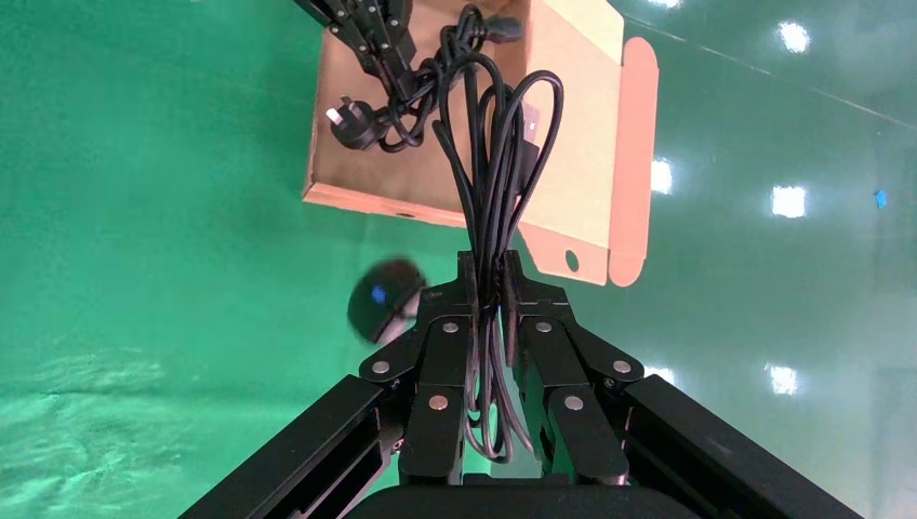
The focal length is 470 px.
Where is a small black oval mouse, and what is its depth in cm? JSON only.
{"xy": [386, 291], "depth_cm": 43.2}
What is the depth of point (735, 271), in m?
0.628
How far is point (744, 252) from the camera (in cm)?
63.7
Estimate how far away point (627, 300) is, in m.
0.547
